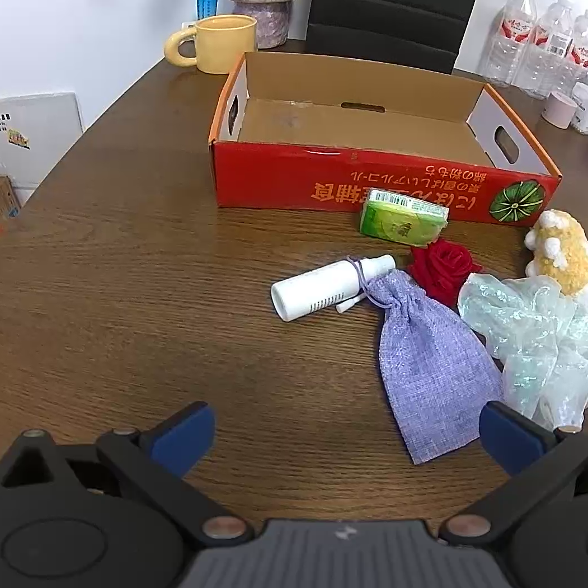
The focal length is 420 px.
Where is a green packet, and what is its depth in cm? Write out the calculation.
Location: (399, 218)
Edges: (362, 209), (442, 229)
Size in pixels = √((442 - 362)² + (229 - 209)²) = 82 px
Real size ≈ 6.8 cm
Depth = focal length × real size / size in pixels = 420 × 6.8 / 82 = 34.8 cm
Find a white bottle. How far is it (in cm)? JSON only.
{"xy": [551, 36], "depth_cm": 60.0}
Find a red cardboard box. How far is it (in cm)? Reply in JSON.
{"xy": [306, 132], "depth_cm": 46.1}
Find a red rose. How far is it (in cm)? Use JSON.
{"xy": [440, 266], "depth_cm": 31.1}
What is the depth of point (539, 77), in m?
0.69
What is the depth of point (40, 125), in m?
0.83
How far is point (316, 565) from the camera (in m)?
0.05
